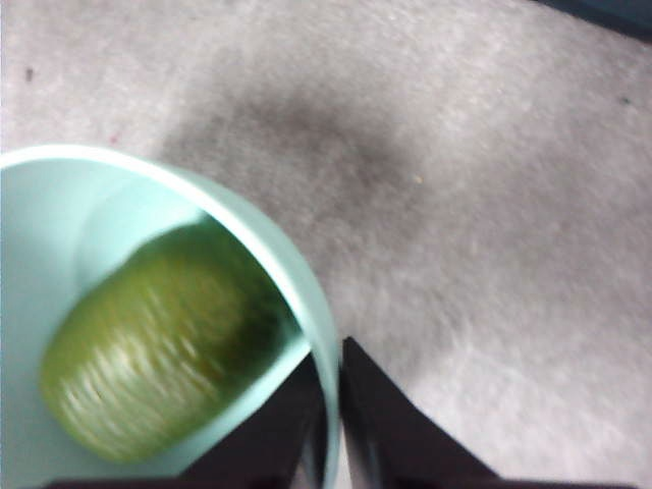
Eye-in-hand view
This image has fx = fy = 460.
When you look at this picture and think about how far things are from the camera, which would you say is nearer, pixel x=109, y=62 or pixel x=184, y=435?
pixel x=184, y=435
Let me know whether pixel x=438, y=307 is farther from the camera than 20 centimetres.
No.
Depth reading at pixel x=375, y=292 in cm? Digits only.
14.7
In this photo, does pixel x=169, y=432 lie less than 30 centimetres from the point the shot was taken from?
Yes.
At what distance from the camera does pixel x=604, y=252 appear in cm? Digits only.
12.7
I'd like the distance from the camera to pixel x=342, y=122. I need it in cm. Digits only.
14.1
Give the 3D distance separating pixel x=342, y=122 and pixel x=169, y=432. I need it in cm. Digits only.
9.7
